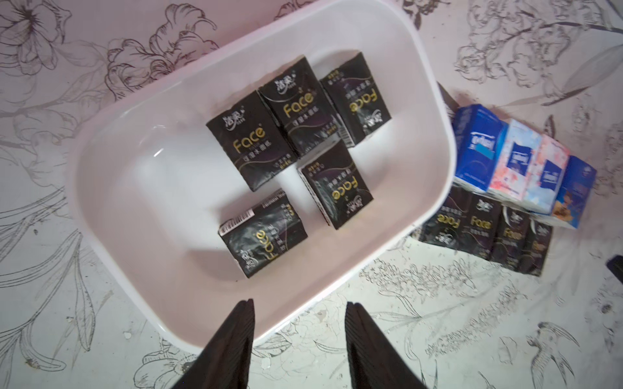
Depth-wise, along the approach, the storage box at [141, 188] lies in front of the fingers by ten centimetres.
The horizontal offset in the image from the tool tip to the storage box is thirteen centimetres left.
